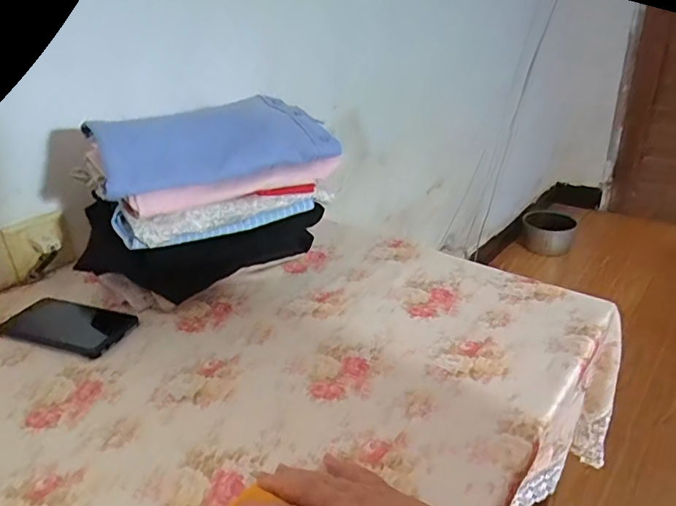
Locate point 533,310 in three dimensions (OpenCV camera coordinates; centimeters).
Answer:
(25.2, 7.5, 66.7)

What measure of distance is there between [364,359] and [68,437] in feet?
0.994

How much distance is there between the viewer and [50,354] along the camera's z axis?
1.976 ft

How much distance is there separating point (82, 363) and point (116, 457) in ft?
0.537

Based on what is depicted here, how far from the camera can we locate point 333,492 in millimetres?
384

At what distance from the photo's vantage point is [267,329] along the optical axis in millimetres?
627

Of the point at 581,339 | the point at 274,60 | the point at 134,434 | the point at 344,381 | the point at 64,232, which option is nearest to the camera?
the point at 134,434

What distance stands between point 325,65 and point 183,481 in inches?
38.78

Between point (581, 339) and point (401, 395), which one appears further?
point (581, 339)

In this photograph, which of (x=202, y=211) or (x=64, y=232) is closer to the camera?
(x=202, y=211)

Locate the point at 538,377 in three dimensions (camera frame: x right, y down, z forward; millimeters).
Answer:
(210, 131, 542)

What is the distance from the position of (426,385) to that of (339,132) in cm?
114.4

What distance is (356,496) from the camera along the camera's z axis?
37.8 cm

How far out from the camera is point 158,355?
1.939 feet

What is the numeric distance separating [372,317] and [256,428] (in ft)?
0.741

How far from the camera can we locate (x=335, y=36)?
100.5 cm

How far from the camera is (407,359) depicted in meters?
0.574

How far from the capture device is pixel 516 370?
0.549m

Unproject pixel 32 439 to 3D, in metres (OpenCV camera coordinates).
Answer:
(-0.287, 0.175, 0.485)

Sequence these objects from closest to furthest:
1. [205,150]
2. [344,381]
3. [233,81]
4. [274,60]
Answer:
1. [344,381]
2. [205,150]
3. [274,60]
4. [233,81]

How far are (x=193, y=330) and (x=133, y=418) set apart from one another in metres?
0.151

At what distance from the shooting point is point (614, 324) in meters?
0.678

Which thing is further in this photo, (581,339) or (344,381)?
(581,339)
